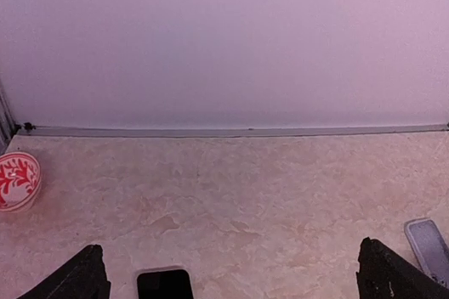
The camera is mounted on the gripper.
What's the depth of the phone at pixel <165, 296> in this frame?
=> 12.9 inches
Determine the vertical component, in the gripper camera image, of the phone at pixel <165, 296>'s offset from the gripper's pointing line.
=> down by 10.3 inches
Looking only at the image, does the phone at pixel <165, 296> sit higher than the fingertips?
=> no
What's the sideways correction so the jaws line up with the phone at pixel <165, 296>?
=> left by 3.1 inches
